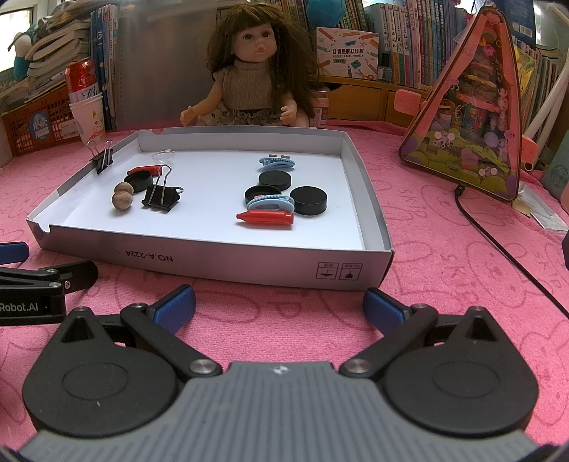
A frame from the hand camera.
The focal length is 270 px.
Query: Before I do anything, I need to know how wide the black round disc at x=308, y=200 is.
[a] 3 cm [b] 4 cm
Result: a
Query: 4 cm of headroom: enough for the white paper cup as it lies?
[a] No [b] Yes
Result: a
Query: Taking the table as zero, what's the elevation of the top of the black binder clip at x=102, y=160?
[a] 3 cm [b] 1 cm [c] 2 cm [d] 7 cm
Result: a
